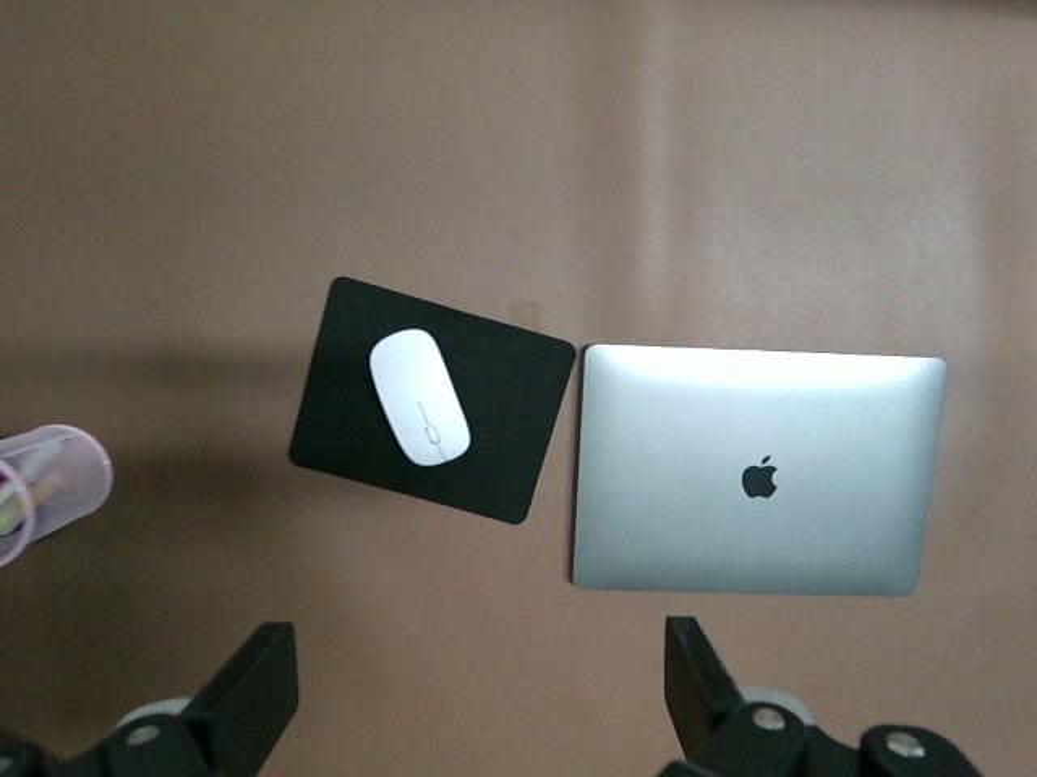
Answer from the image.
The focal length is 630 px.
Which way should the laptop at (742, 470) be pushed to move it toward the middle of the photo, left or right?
left

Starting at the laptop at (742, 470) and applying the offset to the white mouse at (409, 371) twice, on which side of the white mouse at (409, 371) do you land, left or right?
left

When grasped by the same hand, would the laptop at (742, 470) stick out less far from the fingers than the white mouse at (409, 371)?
no

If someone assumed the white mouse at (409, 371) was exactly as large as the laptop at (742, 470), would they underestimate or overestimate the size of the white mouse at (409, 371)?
overestimate

